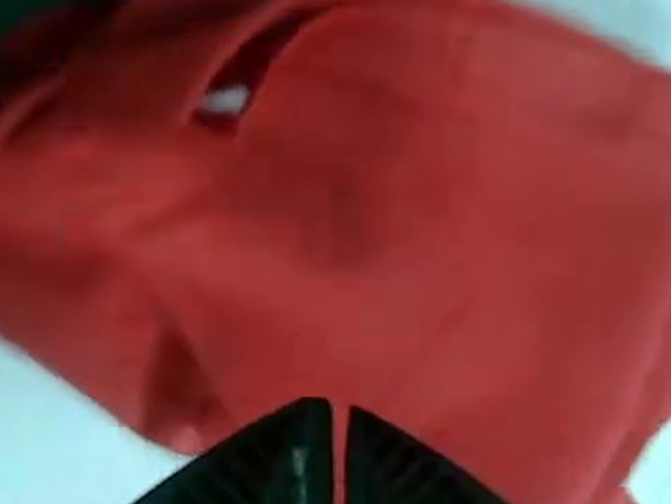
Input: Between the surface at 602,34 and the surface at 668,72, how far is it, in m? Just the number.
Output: 0.014
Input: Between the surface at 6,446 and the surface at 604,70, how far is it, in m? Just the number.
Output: 0.146
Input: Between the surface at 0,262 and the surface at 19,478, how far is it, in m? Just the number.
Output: 0.060
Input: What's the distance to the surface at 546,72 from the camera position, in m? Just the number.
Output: 0.157
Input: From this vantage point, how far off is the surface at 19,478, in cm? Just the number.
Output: 18.9
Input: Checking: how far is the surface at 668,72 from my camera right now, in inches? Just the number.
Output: 6.3
